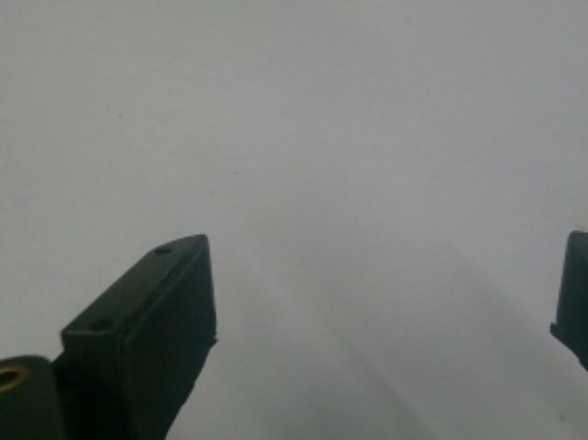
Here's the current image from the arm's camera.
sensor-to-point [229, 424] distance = 13.0 cm
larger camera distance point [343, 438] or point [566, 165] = point [566, 165]
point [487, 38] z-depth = 23.8 cm
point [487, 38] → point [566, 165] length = 9.1 cm
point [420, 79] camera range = 21.5 cm
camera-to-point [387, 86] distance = 21.1 cm
